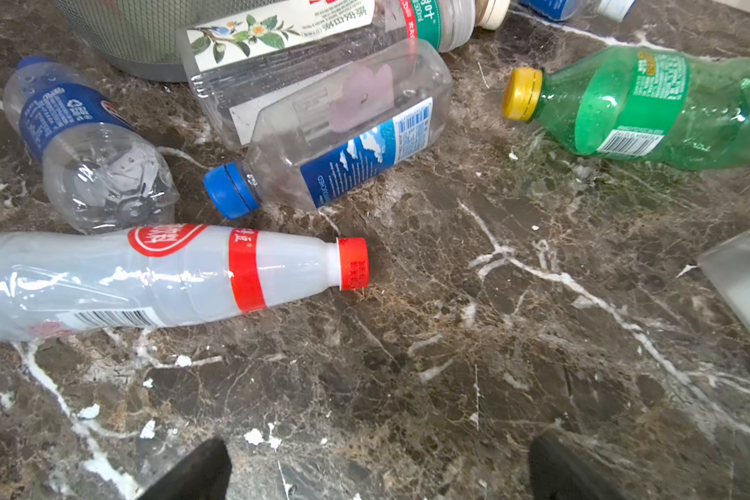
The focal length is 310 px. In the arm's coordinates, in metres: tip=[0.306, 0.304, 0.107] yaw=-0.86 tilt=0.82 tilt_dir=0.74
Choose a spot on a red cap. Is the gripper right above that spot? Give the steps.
Red cap: at (352, 246)
Going straight down, the gripper lands at: (380, 426)
Offset right in the image ≈ -0.016 m
Offset up in the image ≈ 0.094 m
Image right, in the arm's axes = (cos(yaw), sin(yaw)) = (cos(-0.86), sin(-0.86)) = (0.652, -0.758)
Image up, in the arm's axes = (-sin(yaw), cos(yaw)) = (0.758, 0.652)
Move = offset right * image right + offset up * image up = -0.016 * (0.652, -0.758) + 0.094 * (0.758, 0.652) = (0.061, 0.073) m
Goal = tip + move = (0.306, 0.304) + (0.061, 0.073) = (0.367, 0.377) m
Length of the move = sqrt(0.061^2 + 0.073^2) = 0.095 m
Lined up (within 0.02 m)? 0.095 >= 0.02, so no
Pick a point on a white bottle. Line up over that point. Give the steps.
White bottle: at (18, 285)
Going straight down, the gripper lands at: (380, 426)
Offset right in the image ≈ -0.168 m
Offset up in the image ≈ 0.063 m
Image right, in the arm's axes = (cos(yaw), sin(yaw)) = (cos(-0.86), sin(-0.86)) = (0.652, -0.758)
Image up, in the arm's axes = (-sin(yaw), cos(yaw)) = (0.758, 0.652)
Move = offset right * image right + offset up * image up = -0.168 * (0.652, -0.758) + 0.063 * (0.758, 0.652) = (-0.062, 0.168) m
Goal = tip + move = (0.306, 0.304) + (-0.062, 0.168) = (0.244, 0.472) m
Length of the move = sqrt((-0.062)^2 + 0.168^2) = 0.179 m
Lined up before moving (within 0.02 m)? 0.179 >= 0.02, so no
